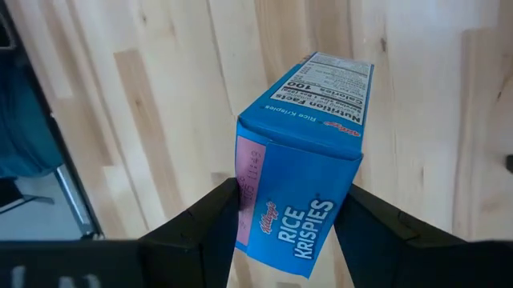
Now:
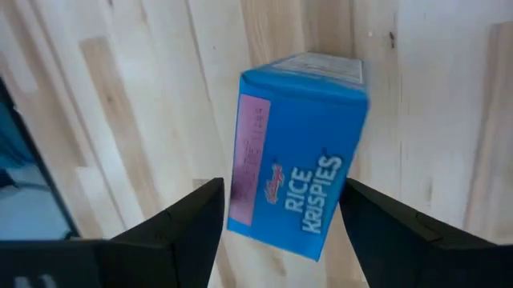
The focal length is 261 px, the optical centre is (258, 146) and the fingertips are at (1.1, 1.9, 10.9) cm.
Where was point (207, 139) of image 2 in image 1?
[225, 136]
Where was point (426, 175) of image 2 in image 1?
[417, 160]
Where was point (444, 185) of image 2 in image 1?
[434, 167]
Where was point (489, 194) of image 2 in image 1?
[473, 171]
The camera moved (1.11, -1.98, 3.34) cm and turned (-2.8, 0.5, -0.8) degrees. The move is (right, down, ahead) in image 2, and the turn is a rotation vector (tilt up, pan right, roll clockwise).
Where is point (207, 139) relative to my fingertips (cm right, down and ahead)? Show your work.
In image 1: (225, 136)
Lens distortion: small
Corrected for the turn = (225, 136) rotated by (2.8, -0.5, 0.8) degrees = (223, 123)
Parallax in x = 223 − 207 = 16 px
Pixels from centre = 223 − 258 = -35 px
Depth = (focal length × move right − pixels from centre × move ahead) / parallax = (261 × 1.11 − (-35) × 3.34) / 16 = (289.71 − (-116.9)) / 16 = 406.61 / 16 = 25.4 cm
Right of the camera = (x − centre x) × depth / focal length = (207 − 258) × 25.4 / 261 = -5.0 cm
Down from the camera = (y − centre y) × depth / focal length = (139 − 146) × 25.4 / 261 = -0.7 cm
From the fingertips = (right, down, depth) − fingertips = (-5.0, -0.7, 25.4) − (1.1, 1.9, 10.9) = (-6.1, -2.6, 14.5) cm
If I closed now, would that point be between the fingertips? no
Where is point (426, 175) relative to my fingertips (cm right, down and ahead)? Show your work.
In image 1: (417, 160)
Lens distortion: small
Corrected for the turn = (417, 160) rotated by (2.8, -0.5, 0.8) degrees = (414, 149)
Parallax in y = 149 − 175 = -26 px
Pixels from centre = 149 − 146 = 3 px
Depth = (focal length × move down − pixels from centre × move ahead) / parallax = (261 × (-1.98) − 3 × 3.34) / (-26) = (-516.78 − 10.02) / (-26) = -526.8 / (-26) = 20.3 cm
Right of the camera = (x − centre x) × depth / focal length = (426 − 258) × 20.3 / 261 = 13.1 cm
Down from the camera = (y − centre y) × depth / focal length = (175 − 146) × 20.3 / 261 = 2.3 cm
From the fingertips = (right, down, depth) − fingertips = (13.1, 2.3, 20.3) − (1.1, 1.9, 10.9) = (12.0, 0.4, 9.4) cm
If I closed now, would that point be between the fingertips? no
